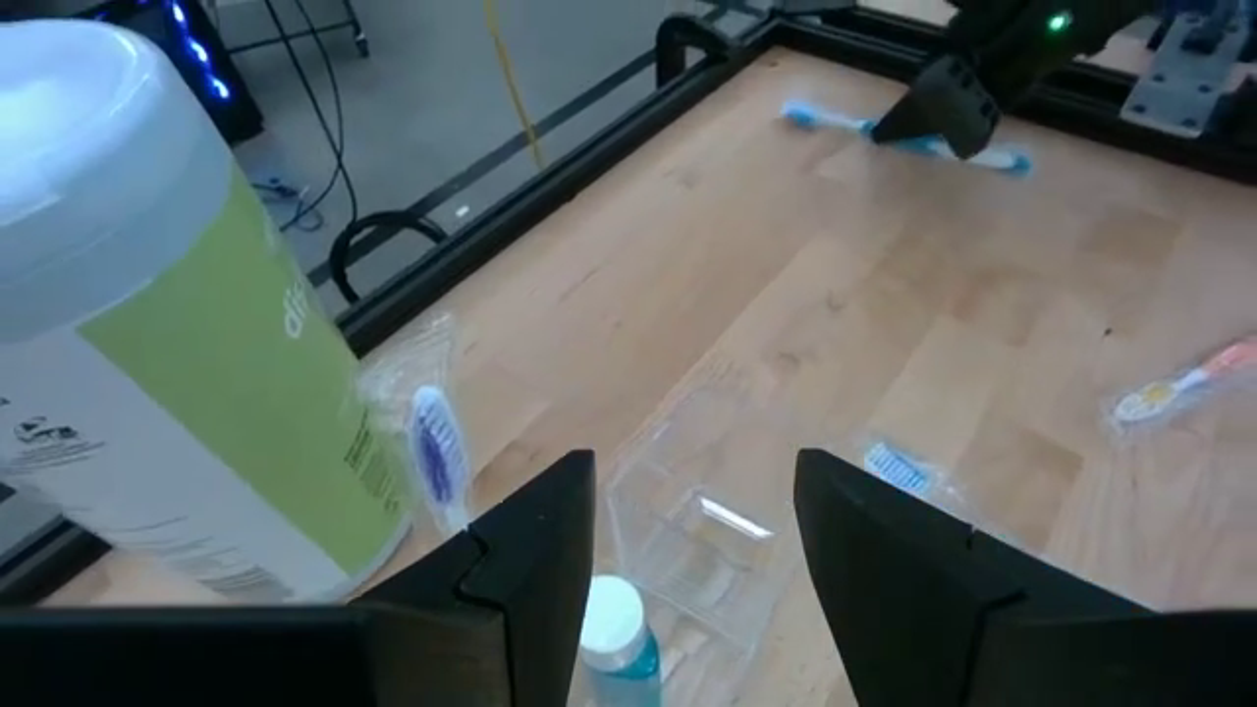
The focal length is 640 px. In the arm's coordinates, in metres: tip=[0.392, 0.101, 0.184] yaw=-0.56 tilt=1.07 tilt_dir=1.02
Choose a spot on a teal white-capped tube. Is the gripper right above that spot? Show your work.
Teal white-capped tube: at (617, 639)
Spot straight below the gripper: (670, 680)
Offset right in the picture ~ -0.017 m
Offset up in the picture ~ 0.002 m
Picture right, in the arm's axes = (cos(yaw), sin(yaw)) = (cos(-0.56), sin(-0.56)) = (0.847, -0.531)
Picture up, in the arm's axes = (-sin(yaw), cos(yaw)) = (0.531, 0.847)
Move = offset right * picture right + offset up * picture up = -0.017 * (0.847, -0.531) + 0.002 * (0.531, 0.847) = (-0.013, 0.011) m
Target = tip + move = (0.392, 0.101) + (-0.013, 0.011) = (0.379, 0.112) m
Length of the move = sqrt((-0.013)**2 + 0.011**2) = 0.017 m
Lined up (within 0.02 m)? 0.017 < 0.02, so yes
